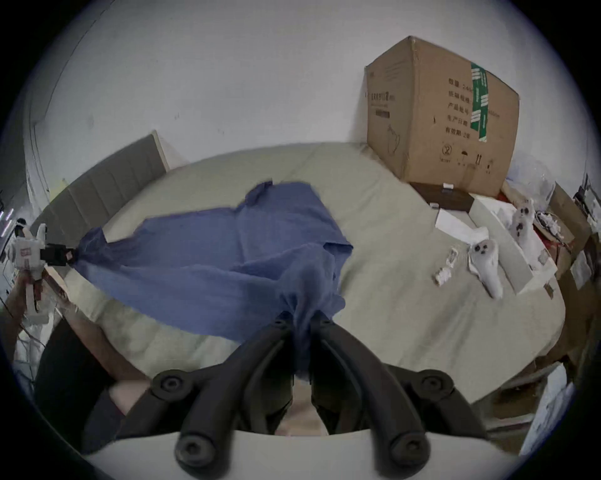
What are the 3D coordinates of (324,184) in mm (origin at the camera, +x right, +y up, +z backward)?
(73, 169, -514)

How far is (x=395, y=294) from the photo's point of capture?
23.4 cm

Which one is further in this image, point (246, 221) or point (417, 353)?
point (246, 221)

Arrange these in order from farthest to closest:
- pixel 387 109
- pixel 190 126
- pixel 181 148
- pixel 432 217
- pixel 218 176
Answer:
pixel 181 148, pixel 190 126, pixel 218 176, pixel 387 109, pixel 432 217

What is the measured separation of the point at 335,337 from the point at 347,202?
0.394m

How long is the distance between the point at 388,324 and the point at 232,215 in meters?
0.381

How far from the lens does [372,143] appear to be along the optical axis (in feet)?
2.661

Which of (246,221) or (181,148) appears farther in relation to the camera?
(181,148)

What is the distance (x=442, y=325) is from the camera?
0.594ft

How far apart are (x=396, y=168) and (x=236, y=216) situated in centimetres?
55.5

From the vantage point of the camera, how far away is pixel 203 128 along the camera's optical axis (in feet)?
3.082

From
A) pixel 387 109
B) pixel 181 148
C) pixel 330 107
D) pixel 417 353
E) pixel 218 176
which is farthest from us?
pixel 181 148

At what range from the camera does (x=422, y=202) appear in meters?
0.409

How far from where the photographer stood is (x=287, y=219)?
347 mm

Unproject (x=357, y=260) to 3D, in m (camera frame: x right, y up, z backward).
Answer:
(0.096, -0.035, -0.291)

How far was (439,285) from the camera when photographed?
0.231m

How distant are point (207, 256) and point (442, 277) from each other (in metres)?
0.421

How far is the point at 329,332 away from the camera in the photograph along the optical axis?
0.079 meters

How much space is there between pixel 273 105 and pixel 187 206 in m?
0.794

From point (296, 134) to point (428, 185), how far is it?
0.812m

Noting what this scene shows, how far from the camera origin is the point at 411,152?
442mm

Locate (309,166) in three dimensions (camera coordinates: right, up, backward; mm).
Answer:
(33, 282, -643)

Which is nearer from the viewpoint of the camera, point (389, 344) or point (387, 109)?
point (389, 344)
